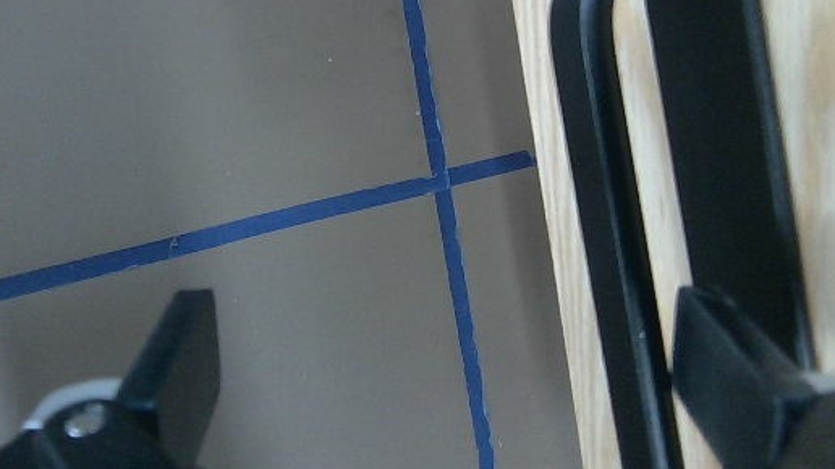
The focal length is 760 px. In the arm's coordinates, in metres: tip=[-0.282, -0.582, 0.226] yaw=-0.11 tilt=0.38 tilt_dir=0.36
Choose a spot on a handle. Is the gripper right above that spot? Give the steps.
Handle: pixel (601, 225)
Where the gripper would land: (268, 189)
Error right in the picture ≈ 0.026 m
Error up in the picture ≈ 0.019 m (measured in the arm's xy plane; from this camera angle, the point appears below the landing spot)
Picture right, in the arm's axes = (cos(yaw), sin(yaw)) = (cos(-0.11), sin(-0.11)) = (0.994, -0.110)
Picture up, in the arm's axes = (-sin(yaw), cos(yaw)) = (0.110, 0.994)
Move = error right × picture right + error up × picture up = 0.026 × (0.994, -0.110) + 0.019 × (0.110, 0.994) = (0.028, 0.016) m
Goal = tip + move = (-0.282, -0.582) + (0.028, 0.016) = (-0.254, -0.566) m
Length of the move = √(0.028² + 0.016²) = 0.032 m
Lined up (within 0.02 m)? 0.032 ≥ 0.02, so no
